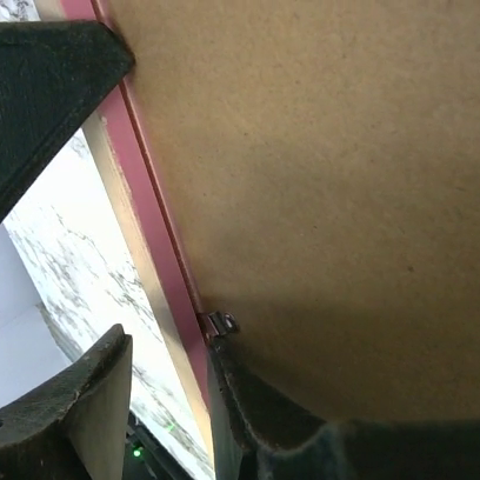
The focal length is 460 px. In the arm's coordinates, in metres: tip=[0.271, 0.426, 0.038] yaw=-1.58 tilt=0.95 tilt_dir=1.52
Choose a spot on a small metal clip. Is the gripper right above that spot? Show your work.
Small metal clip: pixel (218, 321)
Where the gripper would land: (189, 333)
Offset right in the picture ≈ 0.007 m
Offset up in the picture ≈ 0.008 m
Picture right, in the arm's axes = (cos(yaw), sin(yaw)) = (cos(-1.58), sin(-1.58)) = (-0.009, -1.000)
Picture up, in the arm's axes = (-sin(yaw), cos(yaw)) = (1.000, -0.009)
Move = offset right × picture right + offset up × picture up = 0.007 × (-0.009, -1.000) + 0.008 × (1.000, -0.009) = (0.008, -0.007) m
Goal = tip + move = (0.271, 0.426) + (0.008, -0.007) = (0.279, 0.419) m
Length of the move = √(0.008² + (-0.007)²) = 0.011 m
Lined up (within 0.02 m)? 0.011 < 0.02, so yes
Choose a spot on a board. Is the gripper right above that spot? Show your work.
Board: pixel (371, 177)
Where the gripper would land: (189, 333)
Offset right in the picture ≈ 0.040 m
Offset up in the picture ≈ 0.079 m
Picture right, in the arm's axes = (cos(yaw), sin(yaw)) = (cos(-1.58), sin(-1.58)) = (-0.009, -1.000)
Picture up, in the arm's axes = (-sin(yaw), cos(yaw)) = (1.000, -0.009)
Move = offset right × picture right + offset up × picture up = 0.040 × (-0.009, -1.000) + 0.079 × (1.000, -0.009) = (0.079, -0.041) m
Goal = tip + move = (0.271, 0.426) + (0.079, -0.041) = (0.350, 0.385) m
Length of the move = √(0.079² + (-0.041)²) = 0.089 m
Lined up (within 0.02 m)? 0.089 ≥ 0.02, so no
